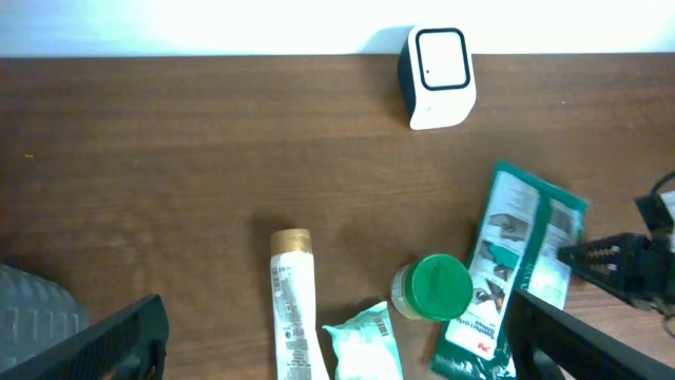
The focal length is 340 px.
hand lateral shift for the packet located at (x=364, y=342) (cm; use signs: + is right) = 3
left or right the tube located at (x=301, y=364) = left
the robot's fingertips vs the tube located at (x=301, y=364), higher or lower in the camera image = higher
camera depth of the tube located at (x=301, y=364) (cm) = 35
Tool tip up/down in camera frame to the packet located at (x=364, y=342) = down
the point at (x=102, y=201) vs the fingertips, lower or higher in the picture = higher
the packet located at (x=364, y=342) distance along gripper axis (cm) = 19
